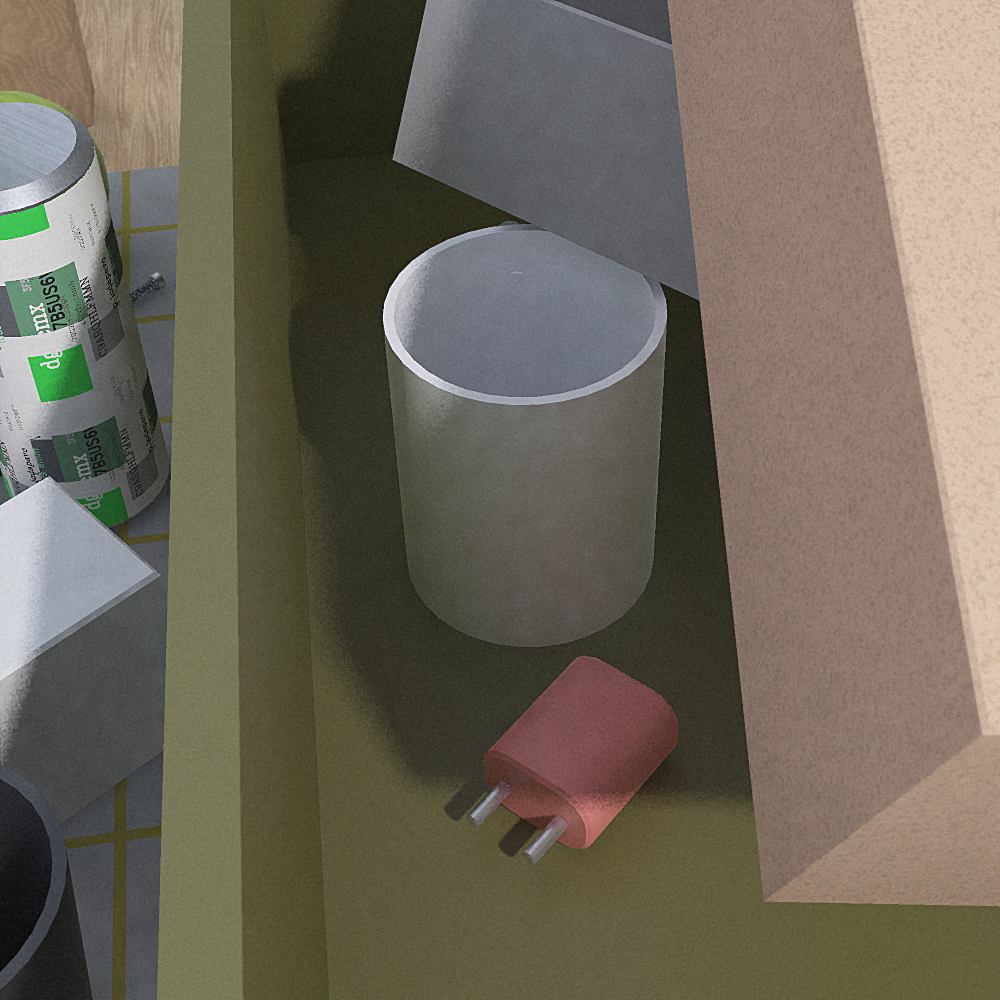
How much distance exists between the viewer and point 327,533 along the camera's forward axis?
540mm

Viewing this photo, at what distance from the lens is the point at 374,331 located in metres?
0.610

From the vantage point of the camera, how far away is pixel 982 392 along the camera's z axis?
240 mm

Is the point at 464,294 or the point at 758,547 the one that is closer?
the point at 758,547

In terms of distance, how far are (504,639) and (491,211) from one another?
0.221m

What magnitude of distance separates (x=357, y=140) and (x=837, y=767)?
47.6cm

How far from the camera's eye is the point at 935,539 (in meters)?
0.231

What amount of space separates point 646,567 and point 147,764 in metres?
0.160

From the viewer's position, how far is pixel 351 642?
507 millimetres

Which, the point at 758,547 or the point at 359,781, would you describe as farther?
the point at 359,781

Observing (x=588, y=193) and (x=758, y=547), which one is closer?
(x=758, y=547)

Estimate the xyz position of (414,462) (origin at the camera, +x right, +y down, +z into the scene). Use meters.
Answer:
(-0.024, -0.011, 0.472)

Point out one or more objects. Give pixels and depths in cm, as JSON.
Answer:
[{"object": "charger", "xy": [578, 755], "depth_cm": 44.6}, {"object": "can", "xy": [69, 327], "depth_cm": 48.5}]

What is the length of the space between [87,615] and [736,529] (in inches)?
7.63

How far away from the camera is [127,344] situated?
50.9 cm

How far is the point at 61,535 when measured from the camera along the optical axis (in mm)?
452

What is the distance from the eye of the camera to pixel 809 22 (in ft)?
0.961

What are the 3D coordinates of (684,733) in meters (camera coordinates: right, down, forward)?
(0.053, 0.067, 0.480)
